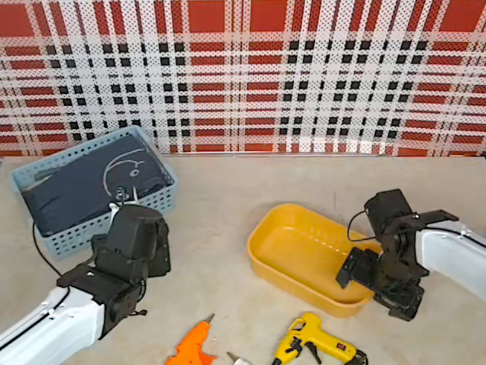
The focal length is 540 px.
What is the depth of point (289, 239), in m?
1.086
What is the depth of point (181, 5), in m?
0.994
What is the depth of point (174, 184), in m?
1.088
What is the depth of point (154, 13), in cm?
100.5
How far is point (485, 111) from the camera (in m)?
1.185
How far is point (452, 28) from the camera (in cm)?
104.2
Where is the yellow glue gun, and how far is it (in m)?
(302, 333), 0.937 m
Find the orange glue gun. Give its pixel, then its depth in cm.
(191, 355), 92.4 cm
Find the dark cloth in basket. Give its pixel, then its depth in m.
(92, 188), 1.116 m
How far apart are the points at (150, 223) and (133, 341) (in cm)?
36.2
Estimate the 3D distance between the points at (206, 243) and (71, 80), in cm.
43.9
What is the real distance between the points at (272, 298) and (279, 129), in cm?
42.9
